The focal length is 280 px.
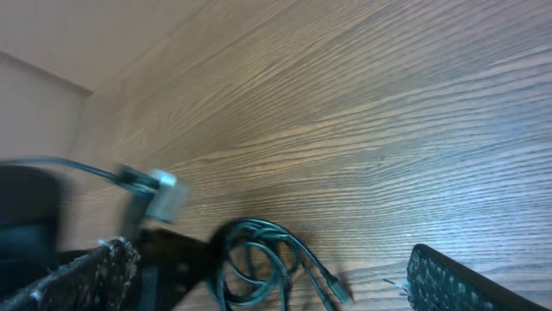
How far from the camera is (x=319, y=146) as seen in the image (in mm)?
331

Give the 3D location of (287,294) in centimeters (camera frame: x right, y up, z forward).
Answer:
(1.5, -14.8, 29.5)

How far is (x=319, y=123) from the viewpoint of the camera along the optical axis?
0.340m

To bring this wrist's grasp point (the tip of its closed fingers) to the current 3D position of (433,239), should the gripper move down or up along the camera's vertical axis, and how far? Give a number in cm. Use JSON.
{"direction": "down", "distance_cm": 3.7}

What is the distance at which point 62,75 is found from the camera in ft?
2.885

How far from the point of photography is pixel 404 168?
265 millimetres

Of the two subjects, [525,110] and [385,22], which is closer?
[525,110]

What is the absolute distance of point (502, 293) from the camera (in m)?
0.062

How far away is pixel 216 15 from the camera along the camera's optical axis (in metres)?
0.575

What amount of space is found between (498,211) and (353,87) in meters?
0.183

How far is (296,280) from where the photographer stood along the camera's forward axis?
11.80 inches

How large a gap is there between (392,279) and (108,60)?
0.892m

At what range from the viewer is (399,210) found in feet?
0.843

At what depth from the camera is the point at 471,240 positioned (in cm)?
21.9

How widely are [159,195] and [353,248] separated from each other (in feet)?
0.626

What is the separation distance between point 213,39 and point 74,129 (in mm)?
686

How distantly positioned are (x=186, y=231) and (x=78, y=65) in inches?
28.01

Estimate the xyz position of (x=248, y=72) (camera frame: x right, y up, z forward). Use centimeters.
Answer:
(-4.0, 13.1, 45.4)

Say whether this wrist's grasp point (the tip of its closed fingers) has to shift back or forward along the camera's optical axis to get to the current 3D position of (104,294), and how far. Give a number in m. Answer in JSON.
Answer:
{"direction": "back", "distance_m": 0.018}

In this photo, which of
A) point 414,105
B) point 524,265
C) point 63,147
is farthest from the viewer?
point 63,147

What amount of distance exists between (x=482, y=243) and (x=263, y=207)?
0.224 m

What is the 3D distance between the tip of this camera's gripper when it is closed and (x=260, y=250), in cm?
25.8

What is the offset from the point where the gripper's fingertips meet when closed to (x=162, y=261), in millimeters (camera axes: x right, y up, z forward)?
(-94, -56, 141)

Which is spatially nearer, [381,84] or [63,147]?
[381,84]

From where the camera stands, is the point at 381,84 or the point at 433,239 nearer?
the point at 433,239

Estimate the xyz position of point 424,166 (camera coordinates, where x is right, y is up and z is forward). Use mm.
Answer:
(138, -11, 255)

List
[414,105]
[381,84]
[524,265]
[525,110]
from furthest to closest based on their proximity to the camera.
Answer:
1. [381,84]
2. [414,105]
3. [525,110]
4. [524,265]
